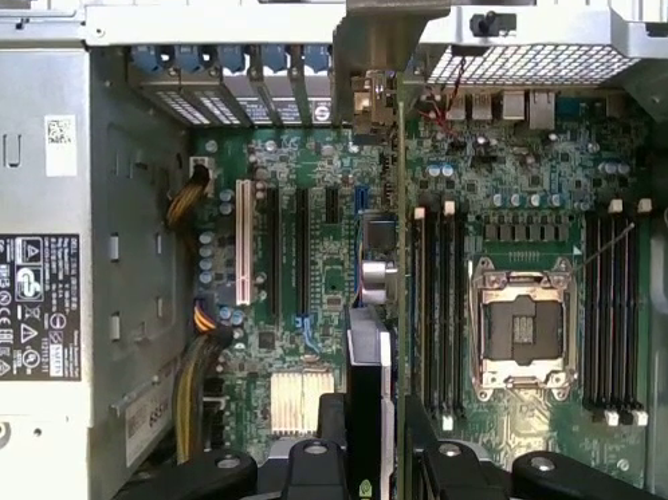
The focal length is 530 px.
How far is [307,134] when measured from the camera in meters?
0.37

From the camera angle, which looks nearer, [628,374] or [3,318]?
[3,318]

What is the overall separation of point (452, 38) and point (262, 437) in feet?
0.96

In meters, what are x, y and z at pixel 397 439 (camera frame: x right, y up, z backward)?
(0.017, -0.052, -0.144)

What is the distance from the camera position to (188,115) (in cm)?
33.2

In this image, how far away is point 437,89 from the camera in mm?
338

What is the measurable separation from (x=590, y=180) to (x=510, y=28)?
19.0 cm

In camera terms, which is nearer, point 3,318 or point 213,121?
point 3,318

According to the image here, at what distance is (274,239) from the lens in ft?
1.21

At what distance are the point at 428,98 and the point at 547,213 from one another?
4.66 inches

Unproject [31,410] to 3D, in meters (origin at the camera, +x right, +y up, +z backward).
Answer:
(-0.133, -0.071, -0.232)

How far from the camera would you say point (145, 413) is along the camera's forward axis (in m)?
0.30

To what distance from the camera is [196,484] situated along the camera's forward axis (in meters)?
0.10

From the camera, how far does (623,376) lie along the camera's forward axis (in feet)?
1.22

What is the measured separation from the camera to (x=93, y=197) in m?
0.23

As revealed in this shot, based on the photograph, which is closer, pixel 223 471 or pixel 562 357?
pixel 223 471

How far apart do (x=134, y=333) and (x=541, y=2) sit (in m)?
0.36
